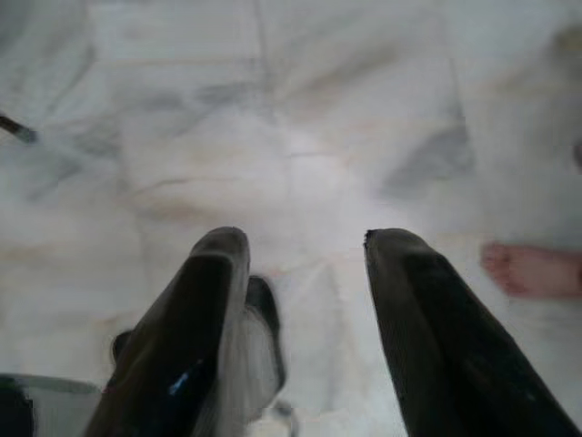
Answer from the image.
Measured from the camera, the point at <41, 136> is 680 millimeters away.
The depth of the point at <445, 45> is 648 millimeters.
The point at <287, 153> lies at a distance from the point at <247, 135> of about 78 millimeters.
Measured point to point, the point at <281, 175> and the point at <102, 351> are 443 millimeters apart.
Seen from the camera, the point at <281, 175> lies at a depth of 641 millimeters.
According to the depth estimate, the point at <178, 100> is 660 millimeters from the camera.
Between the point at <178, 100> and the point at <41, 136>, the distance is 269 millimeters.
